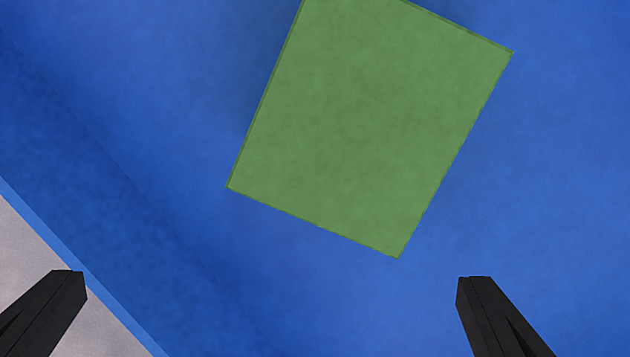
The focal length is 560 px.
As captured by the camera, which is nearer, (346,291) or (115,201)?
(115,201)

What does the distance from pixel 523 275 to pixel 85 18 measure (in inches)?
6.74

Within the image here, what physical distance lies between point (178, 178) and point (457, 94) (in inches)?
3.94

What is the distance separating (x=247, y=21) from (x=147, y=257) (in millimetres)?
80

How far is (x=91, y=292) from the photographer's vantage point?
21.2 cm

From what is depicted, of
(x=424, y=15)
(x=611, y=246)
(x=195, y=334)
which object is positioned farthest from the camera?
(x=611, y=246)

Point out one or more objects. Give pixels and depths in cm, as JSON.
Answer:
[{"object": "bin", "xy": [267, 281], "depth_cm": 20.5}, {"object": "box", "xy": [365, 117], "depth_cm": 14.1}]

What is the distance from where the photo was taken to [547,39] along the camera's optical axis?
17.3 centimetres

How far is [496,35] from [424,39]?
5.0cm

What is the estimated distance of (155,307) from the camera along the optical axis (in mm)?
164

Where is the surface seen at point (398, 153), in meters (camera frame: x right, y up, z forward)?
(0.022, 0.006, 0.144)

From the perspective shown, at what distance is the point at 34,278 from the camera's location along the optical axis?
0.211m

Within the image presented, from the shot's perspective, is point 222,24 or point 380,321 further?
point 380,321

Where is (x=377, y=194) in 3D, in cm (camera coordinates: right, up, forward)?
(1.7, -0.4, 14.8)

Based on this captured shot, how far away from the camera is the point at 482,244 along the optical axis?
198 mm

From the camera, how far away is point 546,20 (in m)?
0.172

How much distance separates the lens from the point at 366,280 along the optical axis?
0.668 ft

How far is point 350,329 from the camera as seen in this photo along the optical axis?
0.692 ft
